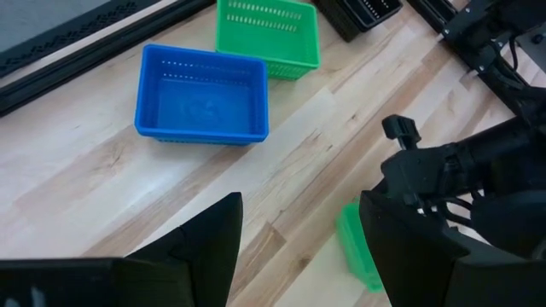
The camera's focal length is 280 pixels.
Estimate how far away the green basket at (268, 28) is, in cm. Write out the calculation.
Real size: about 16.2 cm
Edge pixels: (217, 40), (317, 40)
Size in the image = 317 - 217 = 100 px
Distance = focal length * real size / size in the image = 280 * 16.2 / 100 = 45.4 cm
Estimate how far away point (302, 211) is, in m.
0.41
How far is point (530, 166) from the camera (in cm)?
22.3
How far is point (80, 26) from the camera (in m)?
0.68
